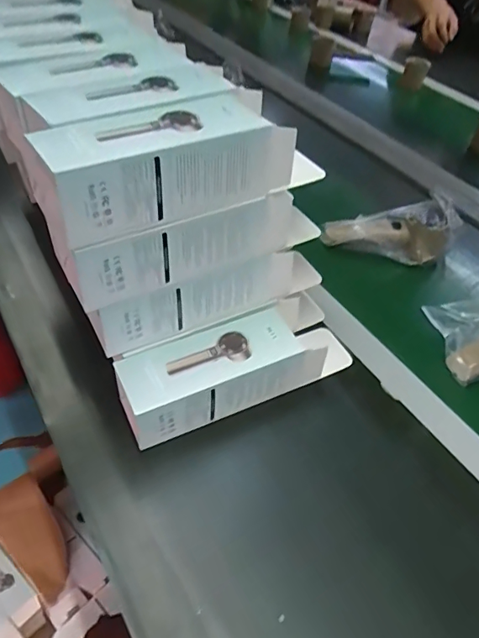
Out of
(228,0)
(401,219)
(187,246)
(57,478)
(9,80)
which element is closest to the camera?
(187,246)

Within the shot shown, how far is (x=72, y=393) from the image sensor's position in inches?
18.31

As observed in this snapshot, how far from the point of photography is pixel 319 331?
1.773 feet

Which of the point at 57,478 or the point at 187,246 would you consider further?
the point at 57,478

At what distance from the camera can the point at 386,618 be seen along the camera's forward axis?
39.3 centimetres

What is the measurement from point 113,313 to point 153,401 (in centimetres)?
7.7

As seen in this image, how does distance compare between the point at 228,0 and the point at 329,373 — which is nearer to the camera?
the point at 329,373

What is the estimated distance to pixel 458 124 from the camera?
1550 millimetres

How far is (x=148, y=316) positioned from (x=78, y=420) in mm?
139

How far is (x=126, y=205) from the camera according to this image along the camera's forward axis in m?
0.328

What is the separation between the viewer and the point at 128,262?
1.182 feet

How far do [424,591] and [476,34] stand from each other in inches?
68.72

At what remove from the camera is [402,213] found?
633mm

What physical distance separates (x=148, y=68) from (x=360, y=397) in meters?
0.369

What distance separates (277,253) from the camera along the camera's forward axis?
44.8 centimetres

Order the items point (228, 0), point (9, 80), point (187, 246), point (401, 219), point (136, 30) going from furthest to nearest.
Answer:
point (228, 0), point (401, 219), point (136, 30), point (9, 80), point (187, 246)

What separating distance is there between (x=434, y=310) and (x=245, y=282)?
24.9 cm

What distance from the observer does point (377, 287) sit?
650 millimetres

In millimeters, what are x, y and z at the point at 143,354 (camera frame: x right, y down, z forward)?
(-85, 31, 429)

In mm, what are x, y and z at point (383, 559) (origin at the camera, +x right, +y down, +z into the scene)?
(122, 205, 414)

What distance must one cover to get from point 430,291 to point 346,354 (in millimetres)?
201

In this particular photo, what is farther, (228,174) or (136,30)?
(136,30)

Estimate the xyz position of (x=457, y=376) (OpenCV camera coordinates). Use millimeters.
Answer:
(227, 60, 507)
